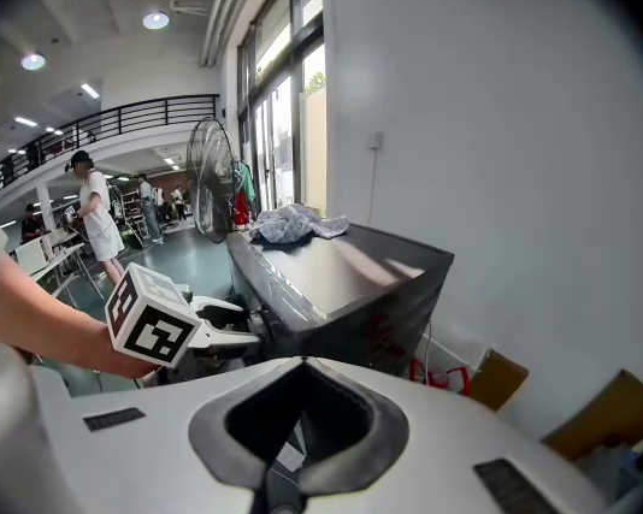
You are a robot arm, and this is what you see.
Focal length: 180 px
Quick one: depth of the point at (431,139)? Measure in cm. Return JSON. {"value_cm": 62.0}
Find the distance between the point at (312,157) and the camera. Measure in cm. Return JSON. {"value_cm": 184.2}
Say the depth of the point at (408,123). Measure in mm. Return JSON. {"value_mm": 672}
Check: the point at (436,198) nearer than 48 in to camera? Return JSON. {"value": true}
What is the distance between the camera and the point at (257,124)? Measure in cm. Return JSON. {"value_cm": 271.7}
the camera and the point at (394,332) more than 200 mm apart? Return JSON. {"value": true}
